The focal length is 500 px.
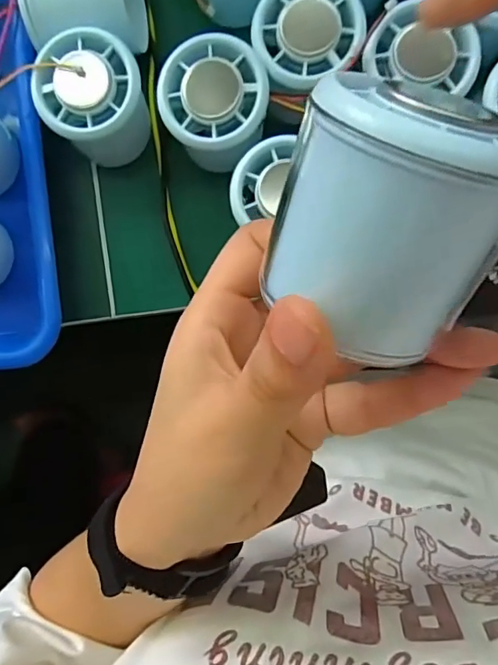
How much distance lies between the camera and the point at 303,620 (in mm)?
229

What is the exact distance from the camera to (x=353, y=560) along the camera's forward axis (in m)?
0.28

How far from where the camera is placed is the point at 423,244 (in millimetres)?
115

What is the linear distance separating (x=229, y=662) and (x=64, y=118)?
0.908 ft

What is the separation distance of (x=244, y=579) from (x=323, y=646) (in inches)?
2.17

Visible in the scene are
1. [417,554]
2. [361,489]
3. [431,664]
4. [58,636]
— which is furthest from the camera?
[361,489]

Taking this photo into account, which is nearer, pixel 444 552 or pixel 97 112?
pixel 97 112

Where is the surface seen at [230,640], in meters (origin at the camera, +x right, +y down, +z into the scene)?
(-0.009, 0.140, 0.220)

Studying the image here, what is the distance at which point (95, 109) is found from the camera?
263 mm

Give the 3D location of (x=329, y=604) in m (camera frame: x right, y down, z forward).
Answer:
(0.040, 0.136, 0.245)

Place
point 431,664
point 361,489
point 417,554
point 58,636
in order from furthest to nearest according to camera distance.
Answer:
point 361,489 > point 417,554 > point 58,636 > point 431,664

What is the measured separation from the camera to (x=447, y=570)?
28.9 centimetres

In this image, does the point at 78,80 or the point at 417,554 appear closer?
the point at 78,80

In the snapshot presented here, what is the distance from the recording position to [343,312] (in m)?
0.12

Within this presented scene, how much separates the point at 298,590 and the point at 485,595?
0.09m

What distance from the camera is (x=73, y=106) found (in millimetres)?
262

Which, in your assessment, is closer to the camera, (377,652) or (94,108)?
(377,652)

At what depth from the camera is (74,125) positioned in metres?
0.27

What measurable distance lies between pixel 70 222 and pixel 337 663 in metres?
0.28

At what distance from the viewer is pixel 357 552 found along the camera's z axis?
28.5 cm

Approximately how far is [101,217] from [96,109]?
0.07 meters

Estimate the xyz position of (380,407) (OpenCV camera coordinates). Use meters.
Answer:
(0.044, 0.025, 0.168)

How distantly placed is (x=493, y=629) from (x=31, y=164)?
0.33 meters
